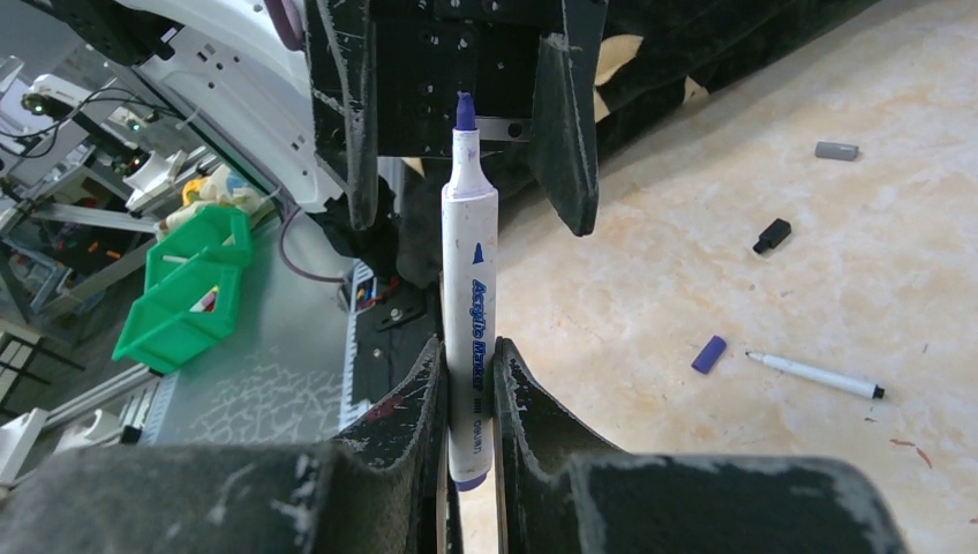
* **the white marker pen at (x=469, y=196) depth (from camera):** 10.7 cm.
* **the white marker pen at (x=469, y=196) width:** 1.2 cm.
